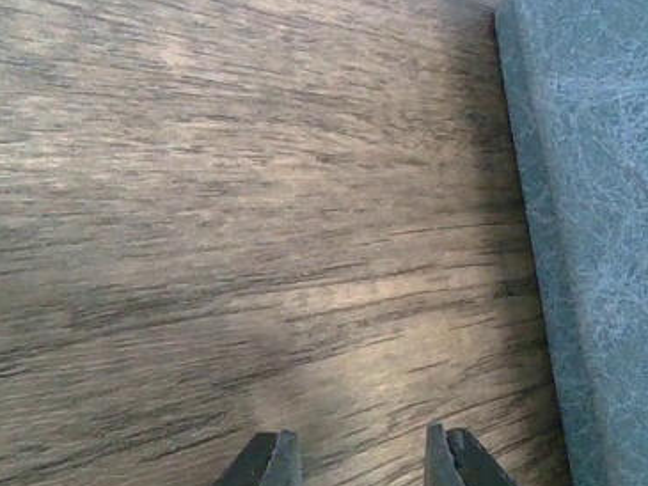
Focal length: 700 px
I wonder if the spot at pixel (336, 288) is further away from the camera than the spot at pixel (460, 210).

no

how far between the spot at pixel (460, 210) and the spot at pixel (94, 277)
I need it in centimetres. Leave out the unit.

7.7

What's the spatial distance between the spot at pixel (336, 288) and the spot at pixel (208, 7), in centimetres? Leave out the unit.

5.1

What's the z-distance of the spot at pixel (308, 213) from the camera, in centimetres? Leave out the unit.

11.6

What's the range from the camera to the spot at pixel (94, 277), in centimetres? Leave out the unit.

9.2

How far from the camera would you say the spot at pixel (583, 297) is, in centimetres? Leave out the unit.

12.3

